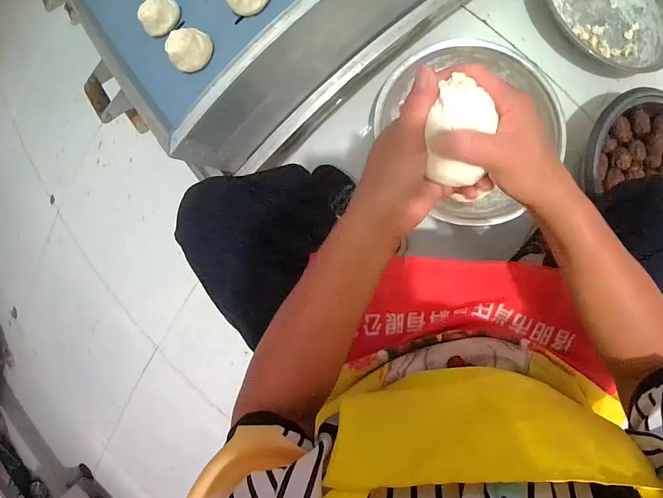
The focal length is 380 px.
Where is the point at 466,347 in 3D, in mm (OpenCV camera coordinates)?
(141, 106, 378)

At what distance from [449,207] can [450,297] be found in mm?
352

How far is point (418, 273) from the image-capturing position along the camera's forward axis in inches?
19.46

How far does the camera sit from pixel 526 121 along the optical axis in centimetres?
22.5

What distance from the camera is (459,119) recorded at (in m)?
0.23

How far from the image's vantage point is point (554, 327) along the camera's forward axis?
0.42m

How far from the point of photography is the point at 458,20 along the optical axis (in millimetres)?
792

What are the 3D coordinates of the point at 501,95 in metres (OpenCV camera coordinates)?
(0.113, -0.109, 0.230)

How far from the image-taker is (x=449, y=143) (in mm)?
225

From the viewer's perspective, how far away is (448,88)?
227 mm

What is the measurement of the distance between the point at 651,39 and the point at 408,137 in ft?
3.14

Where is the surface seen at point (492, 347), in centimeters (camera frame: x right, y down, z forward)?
(16.7, 10.4, 36.6)

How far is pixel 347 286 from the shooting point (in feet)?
0.96

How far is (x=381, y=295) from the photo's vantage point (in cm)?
48.1

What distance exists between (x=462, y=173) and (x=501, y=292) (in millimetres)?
268

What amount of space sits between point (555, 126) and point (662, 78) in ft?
1.53
